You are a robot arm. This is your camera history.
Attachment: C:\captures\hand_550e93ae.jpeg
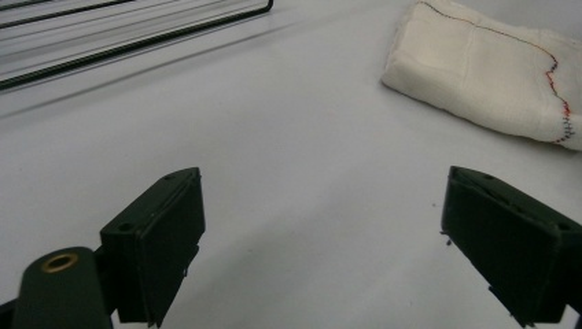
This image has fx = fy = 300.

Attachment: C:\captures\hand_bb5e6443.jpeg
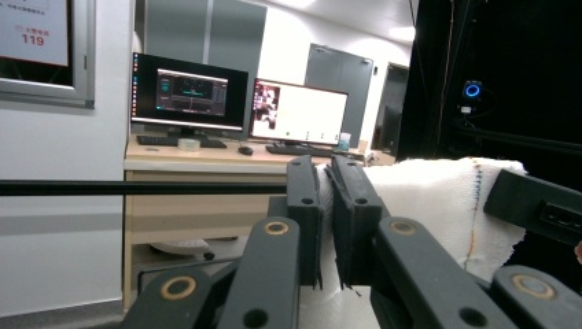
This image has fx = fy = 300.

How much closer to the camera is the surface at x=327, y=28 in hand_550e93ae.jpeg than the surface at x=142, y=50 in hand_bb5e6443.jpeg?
1.436 m

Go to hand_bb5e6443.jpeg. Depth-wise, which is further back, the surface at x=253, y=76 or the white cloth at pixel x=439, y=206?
the surface at x=253, y=76

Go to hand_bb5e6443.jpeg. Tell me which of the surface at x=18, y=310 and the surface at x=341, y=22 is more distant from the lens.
the surface at x=341, y=22

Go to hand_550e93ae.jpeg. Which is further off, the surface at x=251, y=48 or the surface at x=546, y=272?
the surface at x=251, y=48

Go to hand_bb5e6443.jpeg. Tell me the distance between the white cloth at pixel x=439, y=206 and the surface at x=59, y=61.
1.284 m

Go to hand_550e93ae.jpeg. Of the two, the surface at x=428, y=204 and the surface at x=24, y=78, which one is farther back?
the surface at x=24, y=78

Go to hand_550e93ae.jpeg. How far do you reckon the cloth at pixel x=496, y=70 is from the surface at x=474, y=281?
0.150 m

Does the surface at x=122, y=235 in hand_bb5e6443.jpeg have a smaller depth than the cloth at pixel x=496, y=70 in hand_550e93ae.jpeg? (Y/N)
N

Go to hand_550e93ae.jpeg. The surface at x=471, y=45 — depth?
0.218 m

